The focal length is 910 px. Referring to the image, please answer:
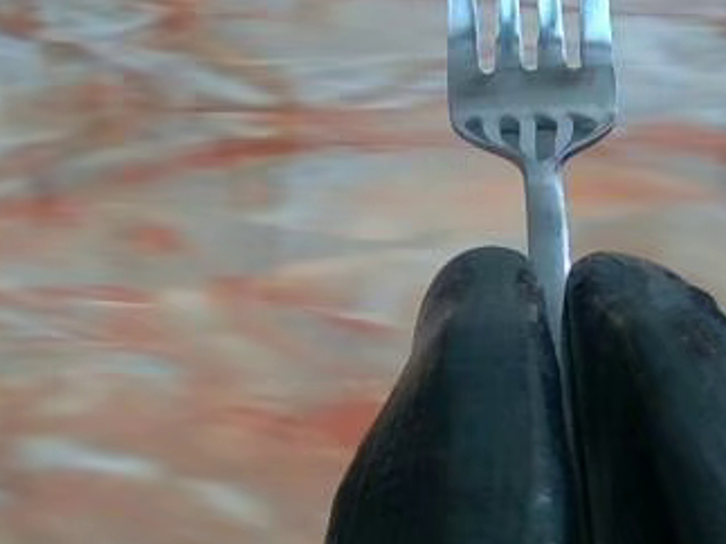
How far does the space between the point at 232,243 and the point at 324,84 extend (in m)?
0.165

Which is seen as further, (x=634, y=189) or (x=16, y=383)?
(x=634, y=189)

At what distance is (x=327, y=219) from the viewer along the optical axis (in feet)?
1.161

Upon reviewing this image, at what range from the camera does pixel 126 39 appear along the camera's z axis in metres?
0.529

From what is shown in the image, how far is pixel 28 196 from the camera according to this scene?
36.6cm

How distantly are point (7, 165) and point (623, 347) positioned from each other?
365 millimetres

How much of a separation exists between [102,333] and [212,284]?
42 mm

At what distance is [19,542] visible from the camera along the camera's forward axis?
8.65 inches

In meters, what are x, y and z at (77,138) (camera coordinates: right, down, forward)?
(-0.126, -0.059, 0.415)

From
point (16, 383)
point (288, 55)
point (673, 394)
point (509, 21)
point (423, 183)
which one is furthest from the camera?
point (288, 55)

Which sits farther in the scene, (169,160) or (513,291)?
(169,160)

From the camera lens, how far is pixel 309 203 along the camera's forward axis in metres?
0.365

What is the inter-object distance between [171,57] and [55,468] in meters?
0.313

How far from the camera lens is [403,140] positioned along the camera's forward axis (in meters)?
0.419

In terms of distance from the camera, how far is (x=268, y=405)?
0.261 m

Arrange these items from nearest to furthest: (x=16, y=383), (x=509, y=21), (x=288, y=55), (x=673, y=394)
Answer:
1. (x=673, y=394)
2. (x=509, y=21)
3. (x=16, y=383)
4. (x=288, y=55)

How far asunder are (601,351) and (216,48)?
1.553ft

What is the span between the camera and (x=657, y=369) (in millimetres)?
68

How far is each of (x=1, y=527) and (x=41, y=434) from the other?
3.2cm

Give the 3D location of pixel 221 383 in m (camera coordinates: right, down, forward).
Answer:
(-0.042, 0.033, 0.270)

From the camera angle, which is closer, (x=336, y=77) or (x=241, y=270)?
(x=241, y=270)

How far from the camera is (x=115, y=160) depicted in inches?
15.59

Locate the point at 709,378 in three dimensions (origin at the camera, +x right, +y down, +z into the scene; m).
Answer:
(0.026, 0.008, 0.067)
